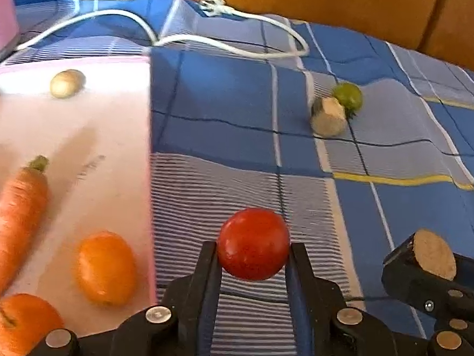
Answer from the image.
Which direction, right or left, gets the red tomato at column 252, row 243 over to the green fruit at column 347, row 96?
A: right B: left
A
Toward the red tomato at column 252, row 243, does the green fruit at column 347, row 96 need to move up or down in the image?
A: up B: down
B
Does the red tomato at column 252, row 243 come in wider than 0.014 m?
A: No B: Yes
B
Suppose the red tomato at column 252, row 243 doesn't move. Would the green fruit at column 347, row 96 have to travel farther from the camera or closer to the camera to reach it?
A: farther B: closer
B
